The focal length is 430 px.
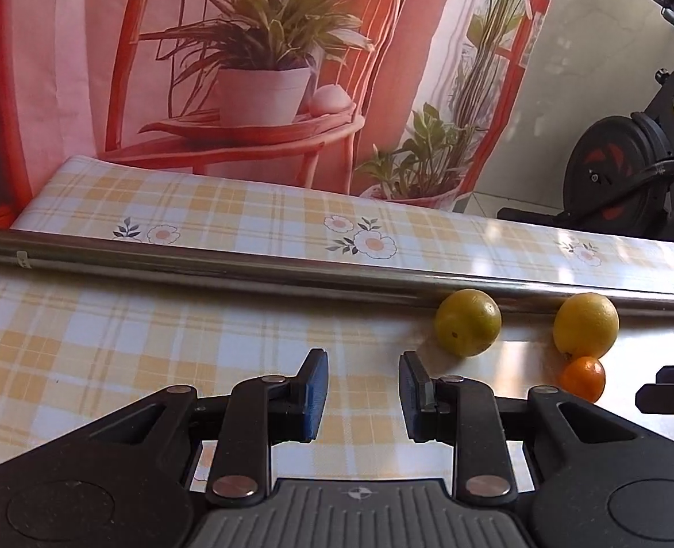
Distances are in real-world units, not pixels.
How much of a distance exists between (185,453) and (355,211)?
0.346m

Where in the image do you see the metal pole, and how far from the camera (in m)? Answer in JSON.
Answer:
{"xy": [276, 266], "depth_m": 0.287}

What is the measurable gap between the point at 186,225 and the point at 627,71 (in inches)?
63.12

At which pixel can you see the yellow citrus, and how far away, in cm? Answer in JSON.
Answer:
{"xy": [586, 325], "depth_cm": 28.0}

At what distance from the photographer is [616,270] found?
16.95 inches

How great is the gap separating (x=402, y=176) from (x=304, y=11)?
45.2 centimetres

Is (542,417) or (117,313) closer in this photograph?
(542,417)

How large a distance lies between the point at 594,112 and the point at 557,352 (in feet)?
4.654

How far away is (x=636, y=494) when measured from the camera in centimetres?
4.9

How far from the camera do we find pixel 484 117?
887 millimetres

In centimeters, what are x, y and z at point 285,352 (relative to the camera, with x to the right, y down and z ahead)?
(-3.3, 5.0, 26.8)

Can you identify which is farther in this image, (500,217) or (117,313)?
(500,217)

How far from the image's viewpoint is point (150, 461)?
0.065 meters

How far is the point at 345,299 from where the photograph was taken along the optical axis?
300 millimetres

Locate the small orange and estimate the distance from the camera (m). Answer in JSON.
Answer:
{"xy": [582, 378], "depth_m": 0.262}

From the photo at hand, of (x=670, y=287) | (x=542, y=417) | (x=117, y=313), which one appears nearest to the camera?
(x=542, y=417)

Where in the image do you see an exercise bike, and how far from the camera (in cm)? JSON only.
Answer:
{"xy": [651, 163], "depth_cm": 96.7}

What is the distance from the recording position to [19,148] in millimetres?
352

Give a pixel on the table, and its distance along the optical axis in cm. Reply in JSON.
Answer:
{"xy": [81, 329], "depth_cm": 24.1}

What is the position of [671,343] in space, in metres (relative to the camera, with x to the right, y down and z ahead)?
(0.349, 0.077, 0.346)

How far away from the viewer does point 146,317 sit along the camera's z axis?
0.862 feet

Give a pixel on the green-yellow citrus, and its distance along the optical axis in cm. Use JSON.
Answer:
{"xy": [467, 322], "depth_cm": 26.9}

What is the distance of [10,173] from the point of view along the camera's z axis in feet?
1.176
